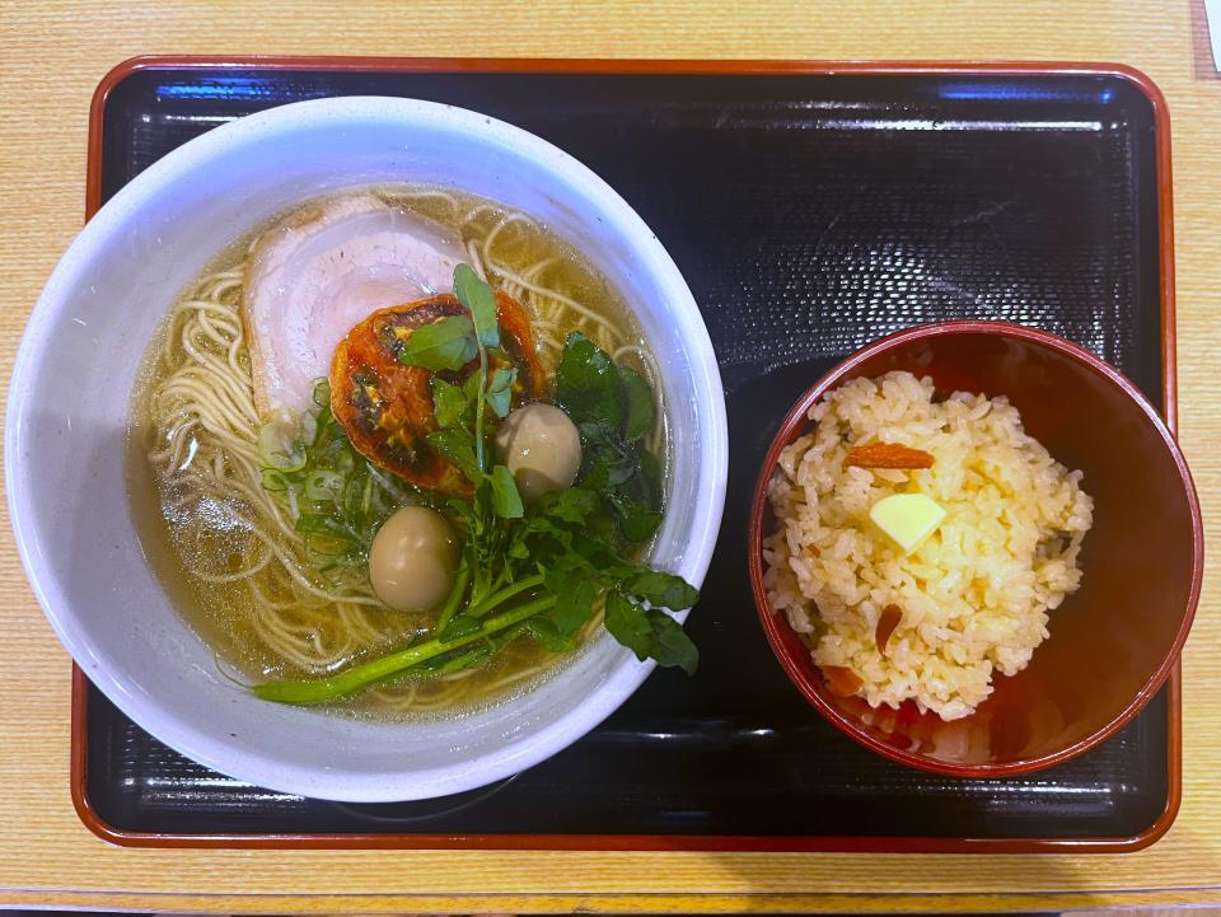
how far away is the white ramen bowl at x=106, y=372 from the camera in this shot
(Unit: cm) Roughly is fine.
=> about 34cm
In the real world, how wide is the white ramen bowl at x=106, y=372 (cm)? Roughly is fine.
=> about 21cm
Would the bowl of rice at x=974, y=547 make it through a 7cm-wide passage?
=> no
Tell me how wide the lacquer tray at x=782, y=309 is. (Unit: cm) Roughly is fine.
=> about 45cm
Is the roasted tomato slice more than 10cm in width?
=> no
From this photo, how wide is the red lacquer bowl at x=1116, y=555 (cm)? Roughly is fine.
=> about 14cm
